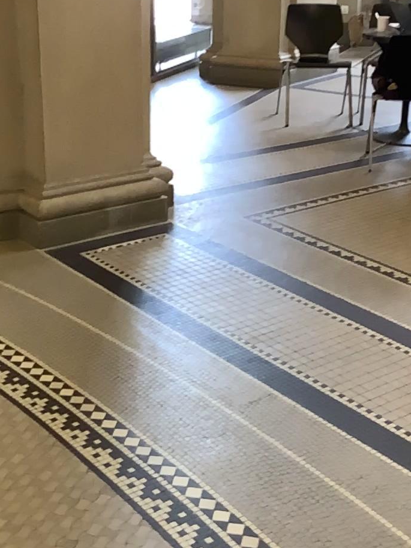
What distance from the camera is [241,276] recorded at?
4098 millimetres

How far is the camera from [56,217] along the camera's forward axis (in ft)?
14.8

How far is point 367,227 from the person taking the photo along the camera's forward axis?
15.4 feet

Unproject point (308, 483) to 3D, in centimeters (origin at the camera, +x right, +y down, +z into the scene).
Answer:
(28, 58, 268)

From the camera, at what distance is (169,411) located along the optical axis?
3.03 m

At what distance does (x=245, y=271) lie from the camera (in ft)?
13.6

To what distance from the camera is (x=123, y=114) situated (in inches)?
179

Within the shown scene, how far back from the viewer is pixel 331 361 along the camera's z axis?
3.38 m

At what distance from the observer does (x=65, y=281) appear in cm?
402

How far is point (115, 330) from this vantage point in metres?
3.58
